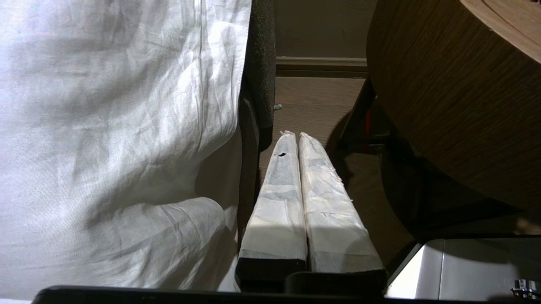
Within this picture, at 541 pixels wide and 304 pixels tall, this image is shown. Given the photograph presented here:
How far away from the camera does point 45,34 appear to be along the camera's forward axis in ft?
0.391

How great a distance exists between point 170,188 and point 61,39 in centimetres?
10.0

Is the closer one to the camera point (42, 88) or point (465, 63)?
point (42, 88)

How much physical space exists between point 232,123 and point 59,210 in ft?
0.413

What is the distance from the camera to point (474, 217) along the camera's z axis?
1.479 ft

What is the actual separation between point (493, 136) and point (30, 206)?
0.972ft

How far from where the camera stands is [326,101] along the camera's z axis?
79.2 cm

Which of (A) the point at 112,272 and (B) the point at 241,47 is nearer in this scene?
(A) the point at 112,272

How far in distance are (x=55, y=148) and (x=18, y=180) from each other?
1.8 centimetres

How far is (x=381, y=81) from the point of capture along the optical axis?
0.311 m

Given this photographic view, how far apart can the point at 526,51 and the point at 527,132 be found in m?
0.062

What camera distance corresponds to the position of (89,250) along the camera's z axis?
12.6 cm

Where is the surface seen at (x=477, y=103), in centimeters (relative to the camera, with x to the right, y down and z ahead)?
(15.6, -4.0, 20.6)

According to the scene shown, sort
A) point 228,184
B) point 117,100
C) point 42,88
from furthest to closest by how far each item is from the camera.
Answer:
point 228,184
point 117,100
point 42,88

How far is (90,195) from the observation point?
0.126m

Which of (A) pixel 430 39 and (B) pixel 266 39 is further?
(B) pixel 266 39

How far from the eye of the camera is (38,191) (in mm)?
115

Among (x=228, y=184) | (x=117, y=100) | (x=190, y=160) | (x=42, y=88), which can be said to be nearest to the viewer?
(x=42, y=88)

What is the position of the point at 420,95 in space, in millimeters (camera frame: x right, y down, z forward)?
(138, -57, 254)

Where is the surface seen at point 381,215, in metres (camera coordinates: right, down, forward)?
(0.283, 0.156, 0.709)

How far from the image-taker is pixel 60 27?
0.123m

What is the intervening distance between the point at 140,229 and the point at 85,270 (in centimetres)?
3.0

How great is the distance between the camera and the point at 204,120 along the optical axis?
0.189 m
